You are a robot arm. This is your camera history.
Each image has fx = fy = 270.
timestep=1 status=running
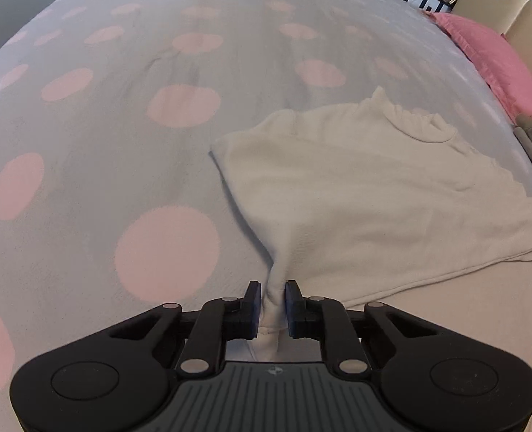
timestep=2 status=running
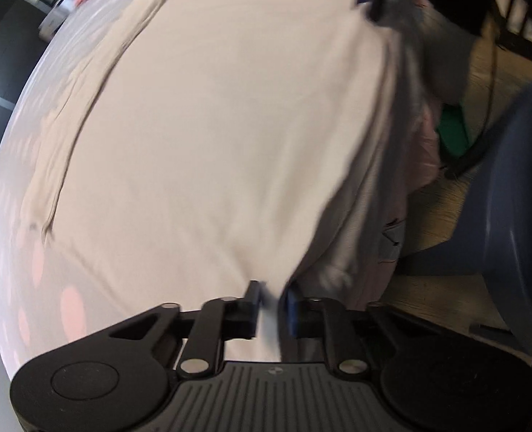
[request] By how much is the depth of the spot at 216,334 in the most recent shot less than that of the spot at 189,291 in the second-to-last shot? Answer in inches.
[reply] 3.6 inches
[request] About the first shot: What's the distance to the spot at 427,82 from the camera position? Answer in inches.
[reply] 16.3 inches
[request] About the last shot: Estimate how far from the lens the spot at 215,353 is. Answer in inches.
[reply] 2.5 inches
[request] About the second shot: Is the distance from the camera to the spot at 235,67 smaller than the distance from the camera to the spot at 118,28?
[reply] yes
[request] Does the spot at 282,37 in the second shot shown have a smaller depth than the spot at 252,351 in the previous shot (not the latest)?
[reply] no
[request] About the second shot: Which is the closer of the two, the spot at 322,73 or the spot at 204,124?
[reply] the spot at 322,73
